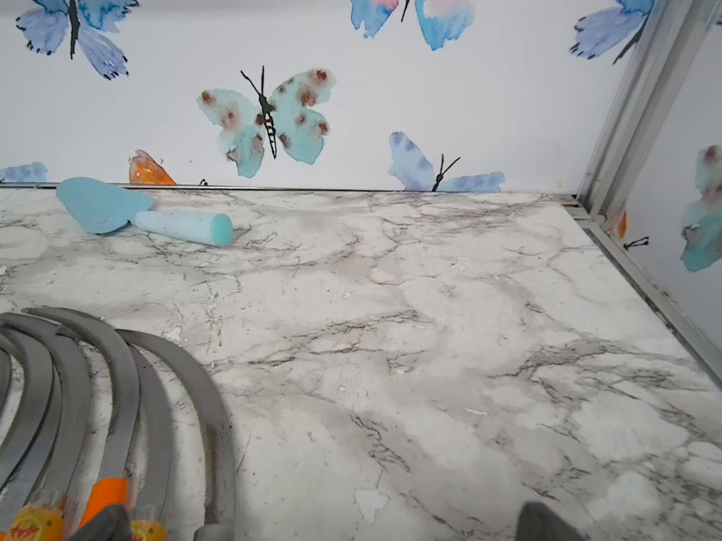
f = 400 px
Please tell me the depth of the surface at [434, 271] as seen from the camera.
33.8cm
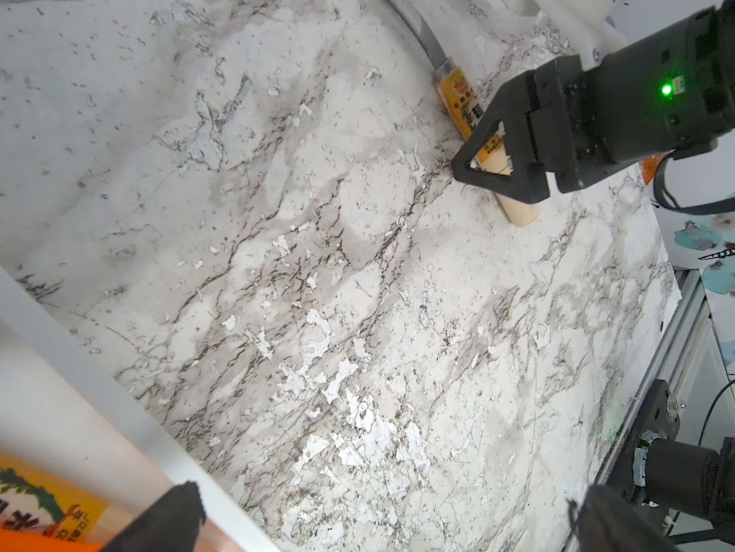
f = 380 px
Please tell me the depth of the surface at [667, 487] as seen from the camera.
36.2cm
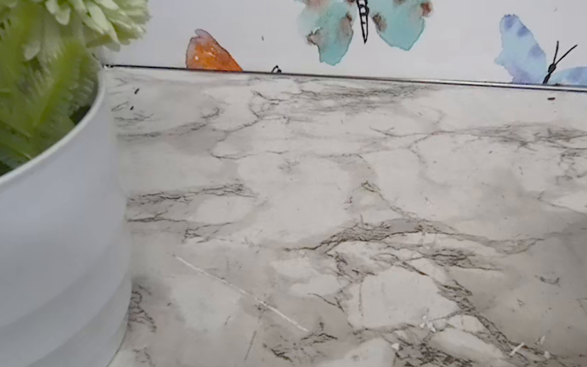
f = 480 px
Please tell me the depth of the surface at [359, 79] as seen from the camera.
45.2cm
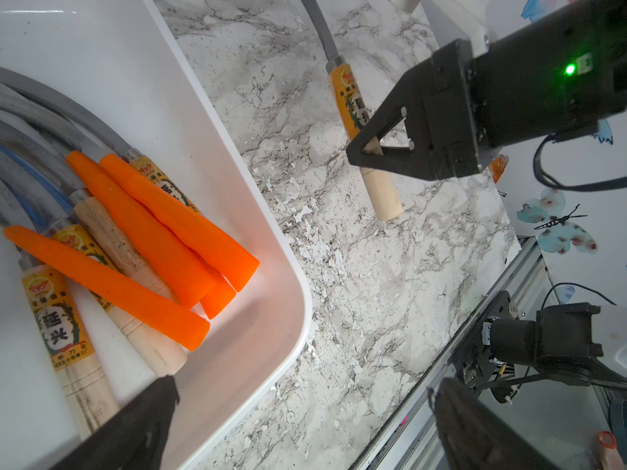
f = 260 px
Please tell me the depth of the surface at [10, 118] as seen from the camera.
18.6cm
